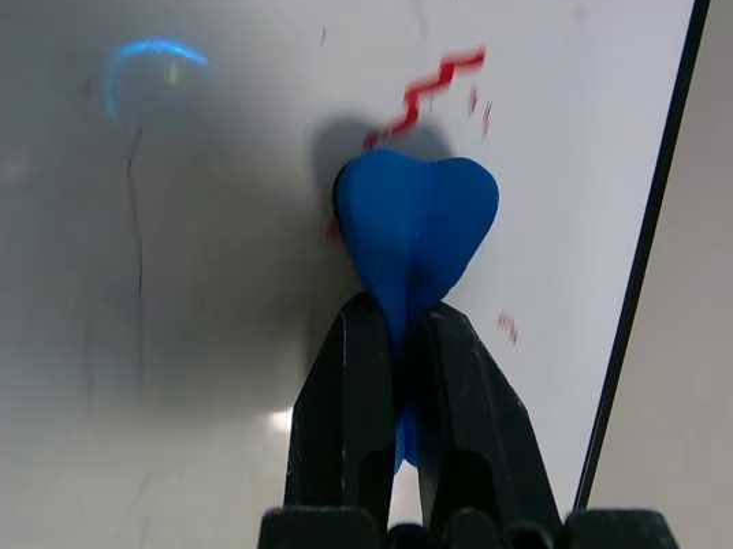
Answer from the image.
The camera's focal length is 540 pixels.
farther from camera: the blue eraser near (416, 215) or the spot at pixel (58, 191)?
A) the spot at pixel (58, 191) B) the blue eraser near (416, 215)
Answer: B
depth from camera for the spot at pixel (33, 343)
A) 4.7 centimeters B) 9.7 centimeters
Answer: B
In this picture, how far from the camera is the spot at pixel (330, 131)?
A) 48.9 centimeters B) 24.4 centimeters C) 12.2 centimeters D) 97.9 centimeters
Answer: C
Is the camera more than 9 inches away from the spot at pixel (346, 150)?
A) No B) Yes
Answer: A
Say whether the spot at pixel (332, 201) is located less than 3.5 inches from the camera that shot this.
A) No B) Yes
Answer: A
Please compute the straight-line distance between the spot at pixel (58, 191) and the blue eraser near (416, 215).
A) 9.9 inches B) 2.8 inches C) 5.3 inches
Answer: B
